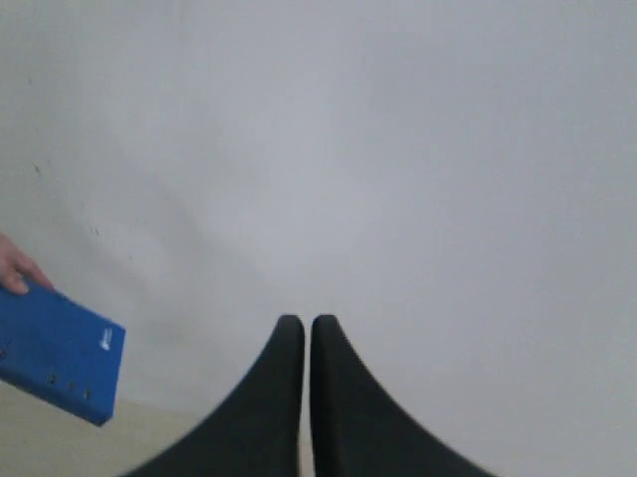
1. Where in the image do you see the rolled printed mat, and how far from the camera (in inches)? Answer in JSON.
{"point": null, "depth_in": null}
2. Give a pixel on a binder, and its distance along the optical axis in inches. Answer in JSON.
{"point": [60, 352], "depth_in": 21.7}
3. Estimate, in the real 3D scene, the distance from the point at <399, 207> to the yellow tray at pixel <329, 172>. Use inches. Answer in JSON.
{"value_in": null}
